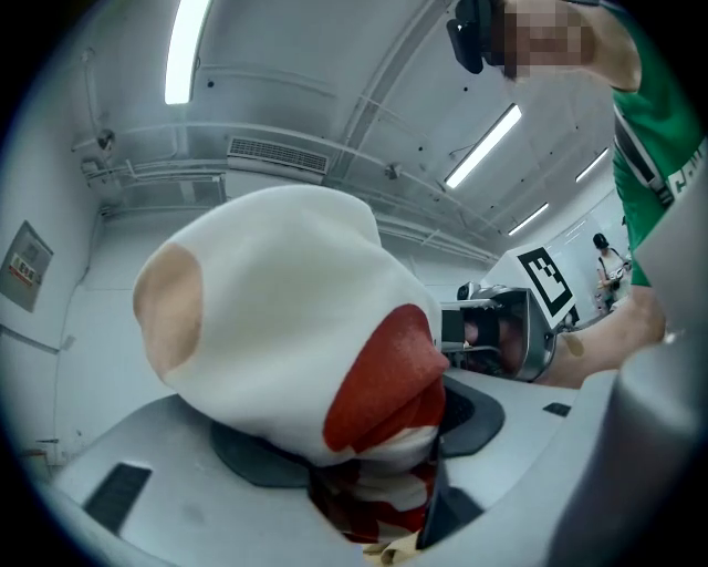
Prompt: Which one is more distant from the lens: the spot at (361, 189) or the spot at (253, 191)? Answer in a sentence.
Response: The spot at (361, 189) is further.

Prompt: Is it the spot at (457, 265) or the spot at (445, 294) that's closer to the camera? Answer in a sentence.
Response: That's the spot at (445, 294).

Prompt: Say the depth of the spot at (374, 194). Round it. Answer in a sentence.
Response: That's 7 feet.

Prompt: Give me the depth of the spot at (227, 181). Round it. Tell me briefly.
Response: About 4 feet from the camera.

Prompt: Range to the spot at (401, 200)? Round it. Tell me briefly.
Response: Estimated at 7 feet.

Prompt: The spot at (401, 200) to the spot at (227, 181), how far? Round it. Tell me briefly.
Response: Estimated: 7 feet.

